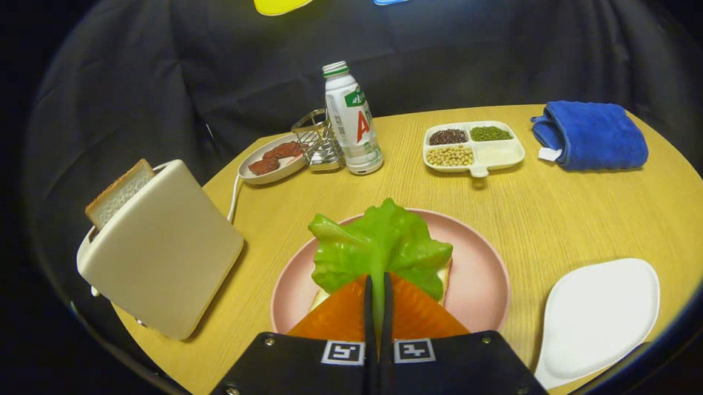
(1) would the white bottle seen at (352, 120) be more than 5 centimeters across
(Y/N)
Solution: Y
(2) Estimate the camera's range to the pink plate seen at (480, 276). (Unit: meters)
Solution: roughly 0.185 meters
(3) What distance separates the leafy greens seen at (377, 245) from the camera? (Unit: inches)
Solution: roughly 6.3 inches
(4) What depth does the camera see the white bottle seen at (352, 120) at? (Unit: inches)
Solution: roughly 13.7 inches
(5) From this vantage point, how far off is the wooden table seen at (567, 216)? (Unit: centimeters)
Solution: roughly 22.1 centimeters
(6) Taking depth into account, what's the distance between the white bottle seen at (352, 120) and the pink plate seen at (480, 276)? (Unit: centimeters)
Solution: roughly 28.7 centimeters
